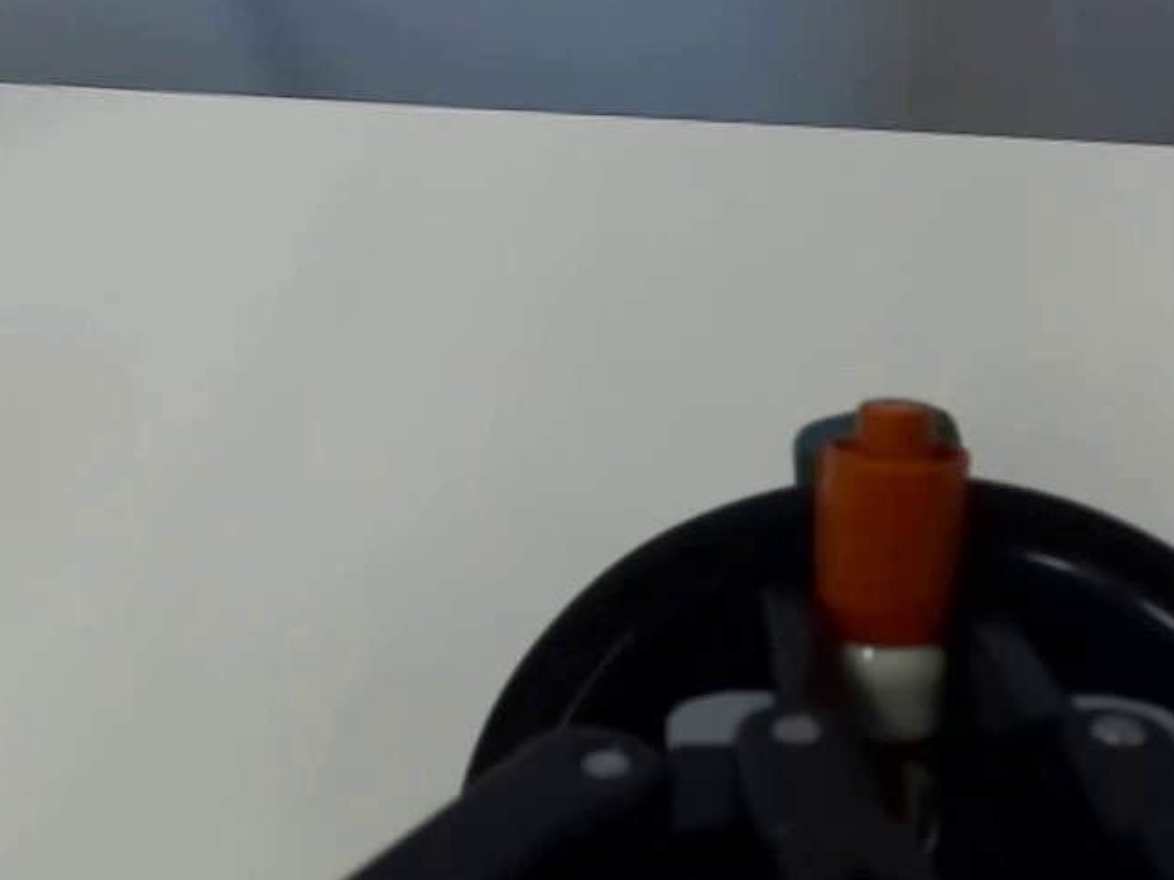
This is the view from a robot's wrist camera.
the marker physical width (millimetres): 17
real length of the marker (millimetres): 40
